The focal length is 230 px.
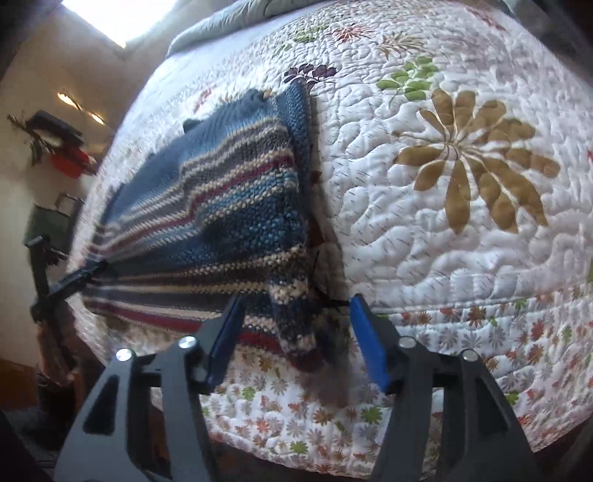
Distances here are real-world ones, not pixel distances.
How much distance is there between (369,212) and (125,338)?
38.0 cm

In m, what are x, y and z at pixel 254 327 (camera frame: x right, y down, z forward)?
(-0.030, 0.056, 0.142)

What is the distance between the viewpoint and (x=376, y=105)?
0.164 meters

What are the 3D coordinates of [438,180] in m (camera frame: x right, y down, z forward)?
(0.093, -0.041, 0.126)

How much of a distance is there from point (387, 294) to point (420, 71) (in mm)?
219

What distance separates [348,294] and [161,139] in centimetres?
50.2

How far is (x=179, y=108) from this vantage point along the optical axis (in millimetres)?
441

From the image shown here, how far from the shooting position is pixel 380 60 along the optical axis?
0.184 m

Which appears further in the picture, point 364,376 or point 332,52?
point 332,52

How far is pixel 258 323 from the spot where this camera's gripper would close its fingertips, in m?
0.034

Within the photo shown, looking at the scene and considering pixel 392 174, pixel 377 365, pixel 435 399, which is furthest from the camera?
pixel 392 174

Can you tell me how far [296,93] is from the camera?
0.196 meters

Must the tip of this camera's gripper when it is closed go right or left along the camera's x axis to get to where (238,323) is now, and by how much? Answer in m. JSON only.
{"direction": "left", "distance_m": 0.029}

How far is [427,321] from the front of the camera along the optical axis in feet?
0.378

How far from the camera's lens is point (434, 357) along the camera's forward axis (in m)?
0.064

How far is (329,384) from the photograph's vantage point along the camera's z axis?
130mm

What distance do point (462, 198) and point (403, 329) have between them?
92 millimetres

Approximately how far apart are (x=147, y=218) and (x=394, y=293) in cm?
26.3

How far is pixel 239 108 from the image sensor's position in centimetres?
20.0

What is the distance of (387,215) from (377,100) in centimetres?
11.3

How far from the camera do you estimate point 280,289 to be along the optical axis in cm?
12.4

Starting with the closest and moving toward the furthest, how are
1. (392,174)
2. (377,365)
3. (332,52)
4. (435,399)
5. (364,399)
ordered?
(377,365), (435,399), (364,399), (392,174), (332,52)

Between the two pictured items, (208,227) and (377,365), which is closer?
(377,365)

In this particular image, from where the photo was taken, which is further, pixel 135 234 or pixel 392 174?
pixel 135 234

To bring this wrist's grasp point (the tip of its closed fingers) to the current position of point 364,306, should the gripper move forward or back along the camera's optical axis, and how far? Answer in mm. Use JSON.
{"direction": "back", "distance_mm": 28}

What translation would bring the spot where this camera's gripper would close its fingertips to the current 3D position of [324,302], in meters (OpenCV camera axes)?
(0.016, 0.004, 0.021)

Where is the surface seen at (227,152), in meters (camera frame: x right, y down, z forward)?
(-0.058, -0.073, 0.168)
